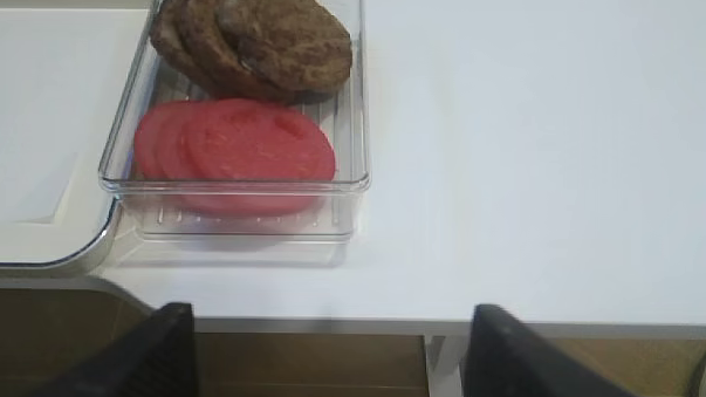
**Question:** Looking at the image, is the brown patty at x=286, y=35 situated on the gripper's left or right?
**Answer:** left

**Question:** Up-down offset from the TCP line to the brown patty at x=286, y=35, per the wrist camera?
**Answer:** up by 4.9 cm

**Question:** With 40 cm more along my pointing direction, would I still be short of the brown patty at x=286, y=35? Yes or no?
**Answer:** no

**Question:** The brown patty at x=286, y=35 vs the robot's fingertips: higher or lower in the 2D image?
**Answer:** higher

